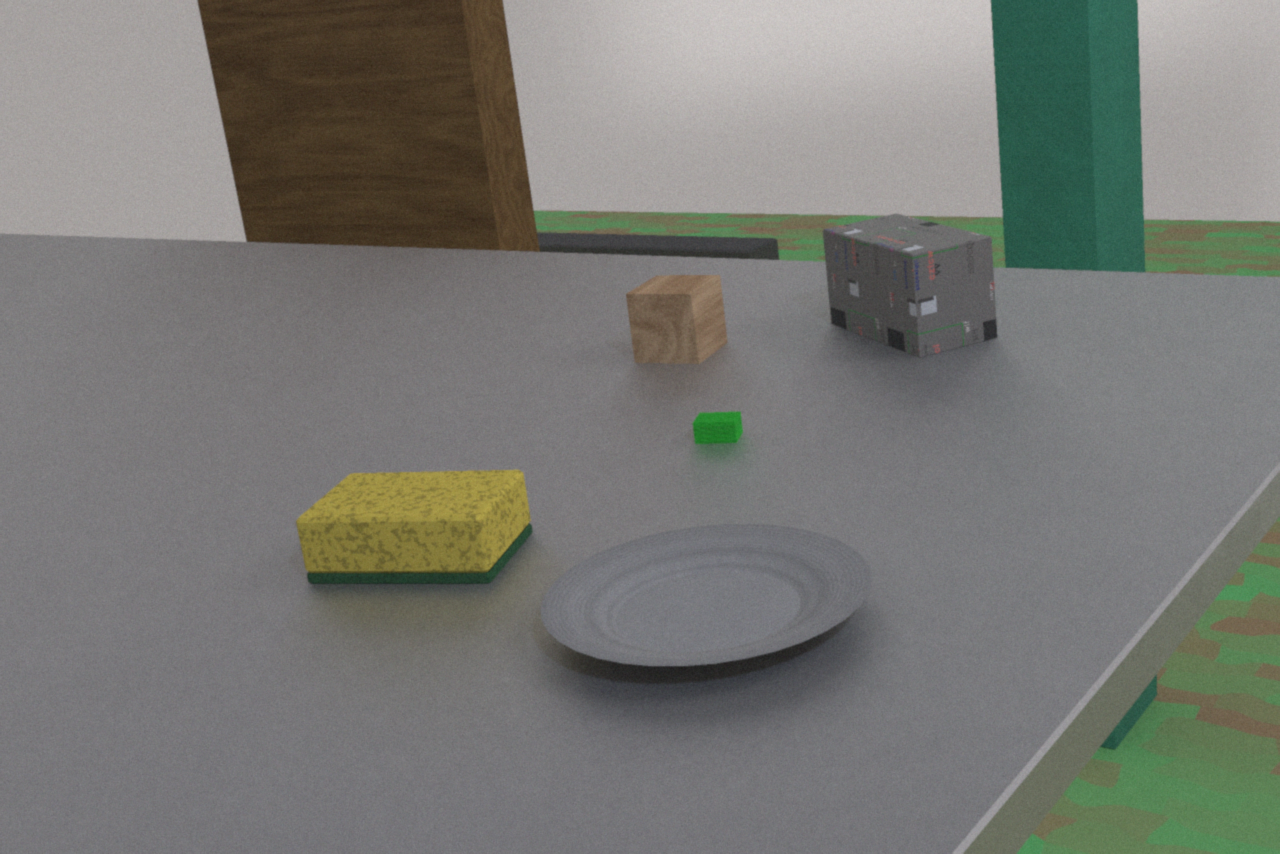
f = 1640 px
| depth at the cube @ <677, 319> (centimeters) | 117.3 |
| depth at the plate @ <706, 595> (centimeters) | 79.0 |
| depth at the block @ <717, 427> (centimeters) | 100.6 |
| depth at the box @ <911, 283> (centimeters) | 111.0 |
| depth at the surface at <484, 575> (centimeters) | 84.5 |
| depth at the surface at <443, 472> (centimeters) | 90.6 |
